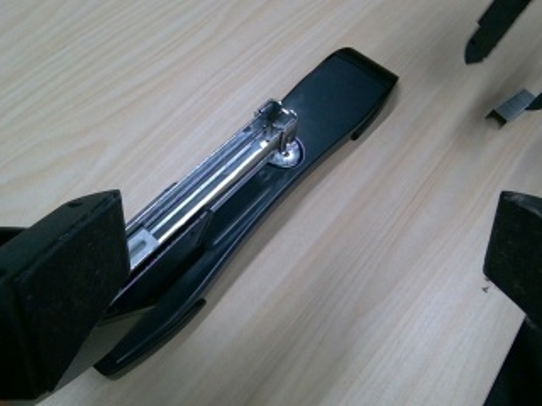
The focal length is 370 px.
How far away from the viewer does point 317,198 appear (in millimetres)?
209

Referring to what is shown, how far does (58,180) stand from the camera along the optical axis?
20.6 cm

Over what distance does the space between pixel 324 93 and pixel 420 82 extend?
0.260 feet

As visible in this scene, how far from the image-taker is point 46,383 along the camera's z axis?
62 millimetres

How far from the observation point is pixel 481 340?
0.18 metres

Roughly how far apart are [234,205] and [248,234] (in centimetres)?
1.6

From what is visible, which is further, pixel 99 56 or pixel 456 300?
pixel 99 56

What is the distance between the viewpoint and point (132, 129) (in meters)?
0.22

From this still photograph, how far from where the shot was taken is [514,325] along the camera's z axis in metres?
0.18

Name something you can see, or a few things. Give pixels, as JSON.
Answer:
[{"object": "opened black stapler", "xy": [259, 176]}]

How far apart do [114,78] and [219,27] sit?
0.273 feet

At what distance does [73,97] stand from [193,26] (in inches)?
3.85

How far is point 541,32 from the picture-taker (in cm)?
28.5

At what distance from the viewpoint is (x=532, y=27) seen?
0.943 ft

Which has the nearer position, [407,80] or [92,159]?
[92,159]

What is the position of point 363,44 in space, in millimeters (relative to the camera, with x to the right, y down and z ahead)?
(68, -116, 267)

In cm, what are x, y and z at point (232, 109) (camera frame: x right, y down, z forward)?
(-2.4, -6.0, 23.4)

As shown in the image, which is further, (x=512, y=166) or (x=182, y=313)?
(x=512, y=166)
